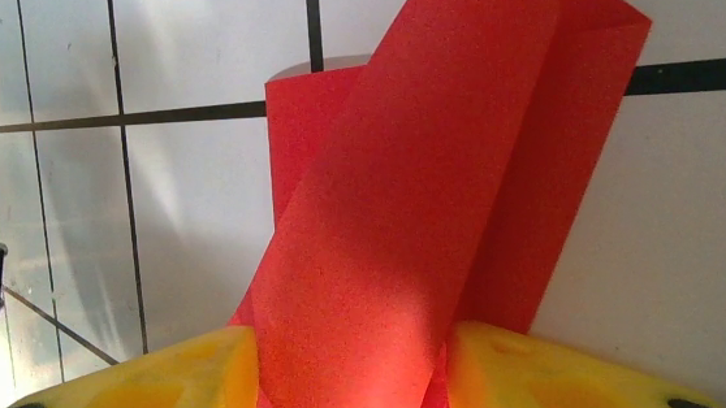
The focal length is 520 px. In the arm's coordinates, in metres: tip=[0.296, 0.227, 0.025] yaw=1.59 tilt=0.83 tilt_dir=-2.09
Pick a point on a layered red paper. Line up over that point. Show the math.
Layered red paper: pixel (433, 164)
Going straight down, the gripper lands at: (350, 352)
Offset right in the image ~ 0.017 m
Offset up in the image ~ 0.035 m
Image right, in the arm's axes = (cos(yaw), sin(yaw)) = (cos(1.59), sin(1.59)) = (-0.019, 1.000)
Image up, in the arm's axes = (-sin(yaw), cos(yaw)) = (-1.000, -0.019)
Move = offset right * image right + offset up * image up = 0.017 * (-0.019, 1.000) + 0.035 * (-1.000, -0.019) = (-0.035, 0.016) m
Goal = tip + move = (0.296, 0.227) + (-0.035, 0.016) = (0.261, 0.243) m
Length of the move = sqrt((-0.035)**2 + 0.016**2) = 0.038 m
Already lined up (within 0.02 m)? 0.038 >= 0.02, so no
